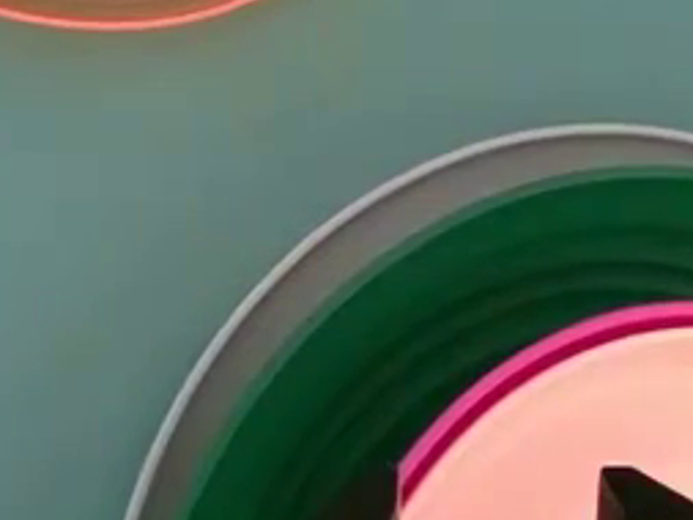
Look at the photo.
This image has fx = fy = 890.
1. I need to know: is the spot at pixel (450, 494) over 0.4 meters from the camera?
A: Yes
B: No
B
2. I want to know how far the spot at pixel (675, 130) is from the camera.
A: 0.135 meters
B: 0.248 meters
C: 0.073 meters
B
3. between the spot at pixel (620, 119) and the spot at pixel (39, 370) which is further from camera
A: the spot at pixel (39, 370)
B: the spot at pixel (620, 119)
B
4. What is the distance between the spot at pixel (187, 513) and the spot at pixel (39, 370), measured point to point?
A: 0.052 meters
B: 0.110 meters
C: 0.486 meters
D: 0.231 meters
A
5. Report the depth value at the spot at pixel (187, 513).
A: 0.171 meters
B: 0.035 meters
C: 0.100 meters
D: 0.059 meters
A
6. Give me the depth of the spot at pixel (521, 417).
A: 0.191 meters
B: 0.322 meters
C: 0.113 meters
A
